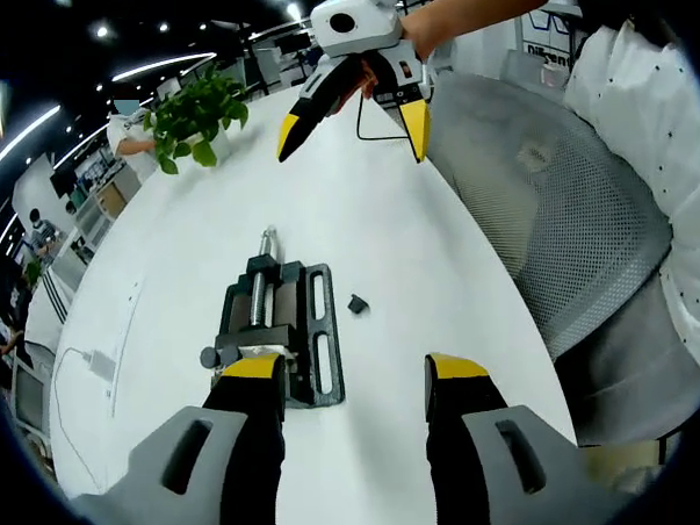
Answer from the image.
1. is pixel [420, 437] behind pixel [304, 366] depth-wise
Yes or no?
No.
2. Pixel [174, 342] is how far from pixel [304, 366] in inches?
Straight line: 8.1 inches.
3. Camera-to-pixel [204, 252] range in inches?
I'd estimate 14.2 inches.
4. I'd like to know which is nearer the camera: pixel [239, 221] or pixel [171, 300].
That would be pixel [171, 300].
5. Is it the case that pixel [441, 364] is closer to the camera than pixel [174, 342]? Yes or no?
Yes.
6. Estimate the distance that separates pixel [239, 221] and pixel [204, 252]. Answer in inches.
Estimated: 3.2 inches.
